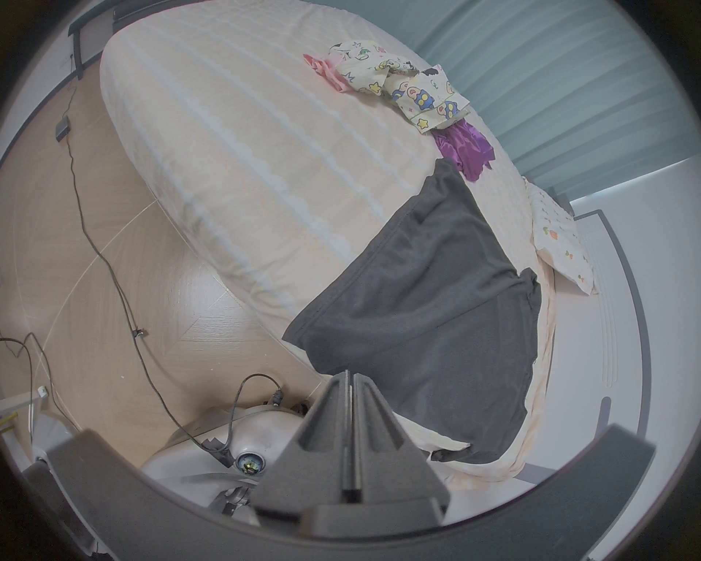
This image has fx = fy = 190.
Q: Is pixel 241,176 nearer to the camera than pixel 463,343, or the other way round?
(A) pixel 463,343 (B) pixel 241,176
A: (B)
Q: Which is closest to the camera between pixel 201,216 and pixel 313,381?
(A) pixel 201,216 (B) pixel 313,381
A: (A)
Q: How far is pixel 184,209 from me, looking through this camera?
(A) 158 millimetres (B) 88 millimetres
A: (A)
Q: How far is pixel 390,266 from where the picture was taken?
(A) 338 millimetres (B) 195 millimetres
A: (B)
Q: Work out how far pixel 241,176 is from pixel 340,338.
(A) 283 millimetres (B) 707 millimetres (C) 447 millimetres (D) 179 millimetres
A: (D)
